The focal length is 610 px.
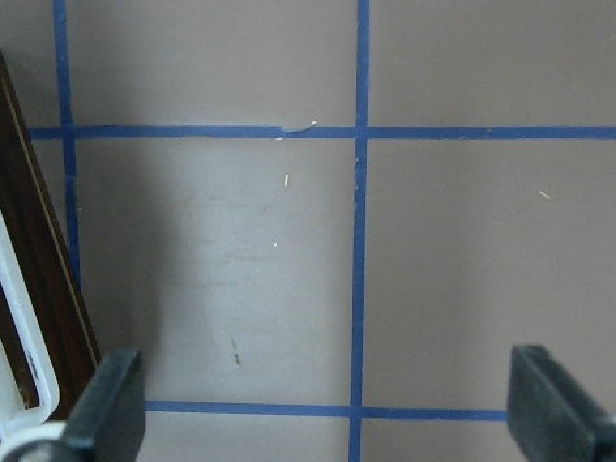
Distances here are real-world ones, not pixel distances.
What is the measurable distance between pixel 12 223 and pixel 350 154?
256 millimetres

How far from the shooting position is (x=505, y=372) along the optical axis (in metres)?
0.519

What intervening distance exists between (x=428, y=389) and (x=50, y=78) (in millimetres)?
400

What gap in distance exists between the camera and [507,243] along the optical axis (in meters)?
0.498

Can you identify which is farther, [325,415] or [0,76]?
[325,415]

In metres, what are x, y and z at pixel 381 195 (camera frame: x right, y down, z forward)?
(0.059, -0.029, 0.491)

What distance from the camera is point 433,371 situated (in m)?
0.519

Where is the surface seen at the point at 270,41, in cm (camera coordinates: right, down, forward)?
(-2.9, -14.7, 47.0)

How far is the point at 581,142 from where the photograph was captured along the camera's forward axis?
19.03 inches

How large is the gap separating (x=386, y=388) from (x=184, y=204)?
229 mm

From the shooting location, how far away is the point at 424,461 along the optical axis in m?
0.534

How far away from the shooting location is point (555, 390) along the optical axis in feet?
0.412

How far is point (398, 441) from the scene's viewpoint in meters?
0.530

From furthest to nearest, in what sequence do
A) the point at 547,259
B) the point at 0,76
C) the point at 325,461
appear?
the point at 325,461, the point at 547,259, the point at 0,76

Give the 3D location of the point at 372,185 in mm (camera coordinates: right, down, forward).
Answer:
(51, -36, 490)

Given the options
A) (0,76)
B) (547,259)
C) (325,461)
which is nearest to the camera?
(0,76)

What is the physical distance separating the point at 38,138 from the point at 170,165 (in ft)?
0.354

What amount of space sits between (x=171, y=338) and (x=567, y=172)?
347 millimetres

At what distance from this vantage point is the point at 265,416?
0.527 m

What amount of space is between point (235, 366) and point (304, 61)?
0.257 m

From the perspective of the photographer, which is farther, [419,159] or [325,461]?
[325,461]

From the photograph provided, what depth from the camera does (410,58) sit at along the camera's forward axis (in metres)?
0.472
